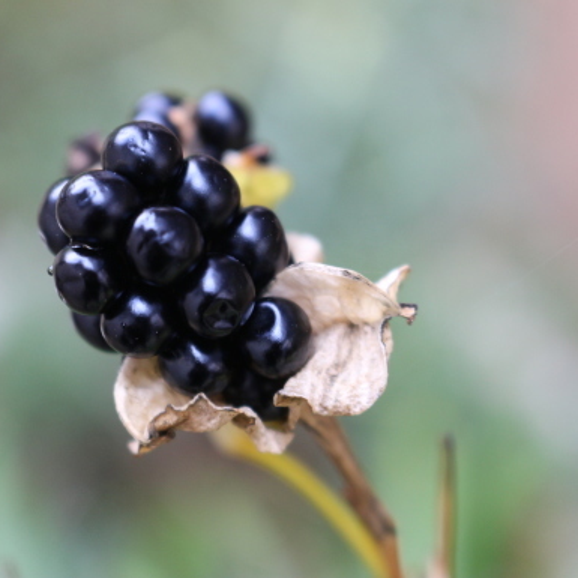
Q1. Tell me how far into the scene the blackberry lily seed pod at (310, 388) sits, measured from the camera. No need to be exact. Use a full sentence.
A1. Seen from the camera, the blackberry lily seed pod at (310, 388) lies at a depth of 0.08 m.

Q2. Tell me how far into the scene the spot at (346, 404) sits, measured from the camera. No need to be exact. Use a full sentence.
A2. Seen from the camera, the spot at (346, 404) lies at a depth of 0.08 m.

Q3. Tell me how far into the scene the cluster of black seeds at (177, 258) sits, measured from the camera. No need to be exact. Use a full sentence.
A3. Seen from the camera, the cluster of black seeds at (177, 258) lies at a depth of 0.08 m.

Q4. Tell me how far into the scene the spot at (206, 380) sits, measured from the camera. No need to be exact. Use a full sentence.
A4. Seen from the camera, the spot at (206, 380) lies at a depth of 0.08 m.

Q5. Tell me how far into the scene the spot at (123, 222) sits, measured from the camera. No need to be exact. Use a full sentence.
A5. Seen from the camera, the spot at (123, 222) lies at a depth of 0.08 m.

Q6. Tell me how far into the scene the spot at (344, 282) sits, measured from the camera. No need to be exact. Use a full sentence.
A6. Seen from the camera, the spot at (344, 282) lies at a depth of 0.08 m.

